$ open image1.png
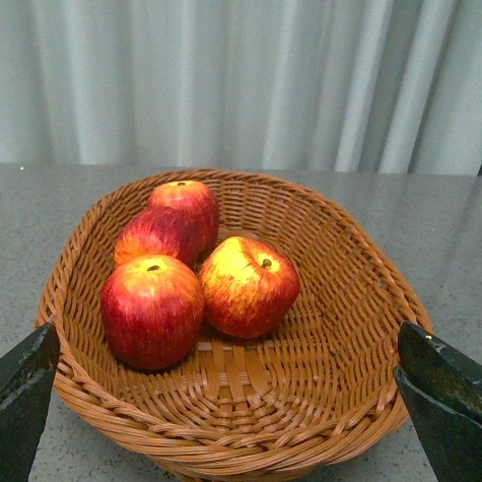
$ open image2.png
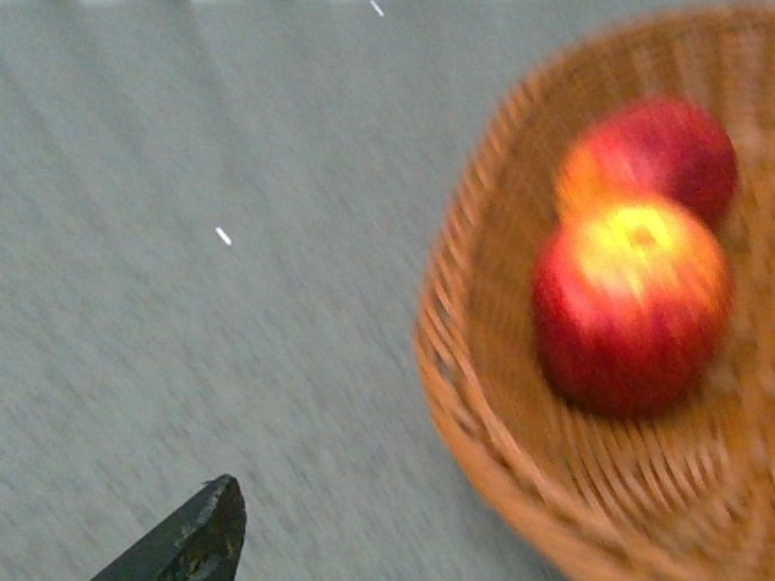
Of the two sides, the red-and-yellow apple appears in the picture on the right.
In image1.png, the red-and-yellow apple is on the left.
